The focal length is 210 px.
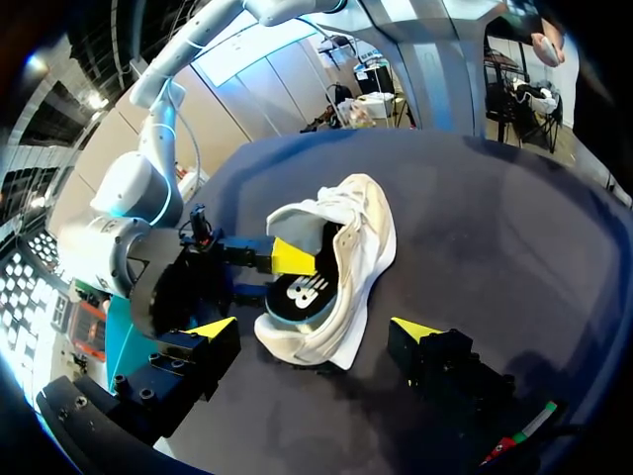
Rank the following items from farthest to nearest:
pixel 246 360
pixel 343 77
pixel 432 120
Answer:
pixel 343 77
pixel 432 120
pixel 246 360

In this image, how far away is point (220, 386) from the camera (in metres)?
0.270

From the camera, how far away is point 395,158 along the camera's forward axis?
384mm

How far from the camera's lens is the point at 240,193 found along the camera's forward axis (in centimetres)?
60.7

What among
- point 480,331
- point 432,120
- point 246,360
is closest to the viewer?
point 480,331

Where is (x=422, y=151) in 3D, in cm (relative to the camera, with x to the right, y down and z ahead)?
(22.3, -18.7, 36.1)

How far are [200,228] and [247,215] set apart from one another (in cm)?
37.2

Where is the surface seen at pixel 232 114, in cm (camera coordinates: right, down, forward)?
(-84.6, -132.6, 175.0)

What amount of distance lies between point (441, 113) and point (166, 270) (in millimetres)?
834

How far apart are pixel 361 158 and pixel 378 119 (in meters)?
2.055

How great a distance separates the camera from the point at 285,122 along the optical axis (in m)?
2.195

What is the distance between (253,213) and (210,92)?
1909 millimetres

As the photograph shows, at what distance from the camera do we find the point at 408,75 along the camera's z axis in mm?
523

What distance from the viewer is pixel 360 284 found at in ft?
0.665

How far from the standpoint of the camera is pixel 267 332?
0.171 metres

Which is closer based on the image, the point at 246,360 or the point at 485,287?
the point at 485,287

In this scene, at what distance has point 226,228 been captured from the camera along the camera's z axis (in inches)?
20.92

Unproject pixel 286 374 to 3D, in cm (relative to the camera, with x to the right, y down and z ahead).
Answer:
(-3.9, 18.1, 24.5)

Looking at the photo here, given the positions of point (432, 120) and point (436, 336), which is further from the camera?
point (432, 120)

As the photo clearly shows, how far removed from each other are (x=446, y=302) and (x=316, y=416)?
0.212 meters

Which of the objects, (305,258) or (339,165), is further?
(339,165)

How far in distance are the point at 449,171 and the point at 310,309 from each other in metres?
0.332

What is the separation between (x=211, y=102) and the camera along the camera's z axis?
1.536 metres
